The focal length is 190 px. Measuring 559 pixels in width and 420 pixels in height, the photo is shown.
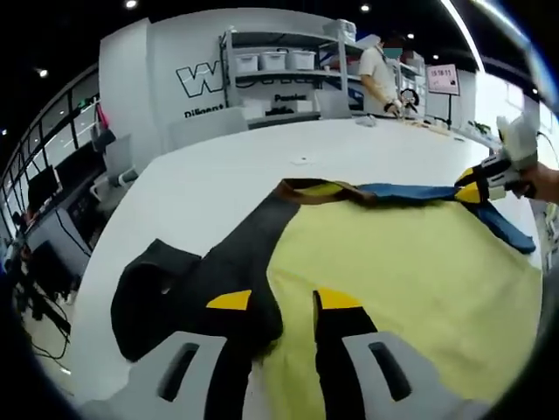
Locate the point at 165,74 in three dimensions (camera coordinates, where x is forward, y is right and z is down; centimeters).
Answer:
(151.7, -150.1, -171.1)

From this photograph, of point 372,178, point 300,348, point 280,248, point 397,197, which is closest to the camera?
point 300,348

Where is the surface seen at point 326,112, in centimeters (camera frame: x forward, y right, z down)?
(194.9, 50.7, -115.2)

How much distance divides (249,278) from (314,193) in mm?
157

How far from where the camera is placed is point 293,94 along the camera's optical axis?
2440 millimetres

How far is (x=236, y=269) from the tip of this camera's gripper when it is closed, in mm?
57

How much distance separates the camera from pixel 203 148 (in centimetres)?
66.7

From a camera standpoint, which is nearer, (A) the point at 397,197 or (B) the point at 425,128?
(A) the point at 397,197

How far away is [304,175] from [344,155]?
0.519ft

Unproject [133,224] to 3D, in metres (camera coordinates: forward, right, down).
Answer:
(0.255, -0.274, 0.027)

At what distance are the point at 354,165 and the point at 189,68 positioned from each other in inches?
99.70

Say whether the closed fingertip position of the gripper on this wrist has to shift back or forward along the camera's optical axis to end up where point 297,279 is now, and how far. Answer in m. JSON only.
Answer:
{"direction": "forward", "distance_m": 0.028}

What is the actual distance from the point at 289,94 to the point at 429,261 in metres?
2.880

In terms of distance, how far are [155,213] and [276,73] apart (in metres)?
2.144

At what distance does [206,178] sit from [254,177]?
117 mm

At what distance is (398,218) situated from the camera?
0.206 meters

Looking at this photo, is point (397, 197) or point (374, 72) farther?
point (374, 72)

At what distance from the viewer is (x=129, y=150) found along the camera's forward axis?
50.21 inches

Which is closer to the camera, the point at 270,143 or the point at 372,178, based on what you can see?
the point at 372,178

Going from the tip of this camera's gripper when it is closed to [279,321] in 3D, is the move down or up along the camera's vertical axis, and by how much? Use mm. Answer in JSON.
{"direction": "down", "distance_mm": 30}

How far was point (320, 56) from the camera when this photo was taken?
224.8 cm

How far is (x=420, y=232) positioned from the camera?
179 mm

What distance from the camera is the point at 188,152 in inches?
25.72

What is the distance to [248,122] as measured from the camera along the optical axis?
1783mm

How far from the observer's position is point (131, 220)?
0.879ft

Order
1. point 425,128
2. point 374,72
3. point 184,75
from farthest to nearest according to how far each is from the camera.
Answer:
point 184,75, point 374,72, point 425,128

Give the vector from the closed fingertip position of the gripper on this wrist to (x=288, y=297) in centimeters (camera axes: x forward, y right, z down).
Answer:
(1.3, 0.7, 2.0)
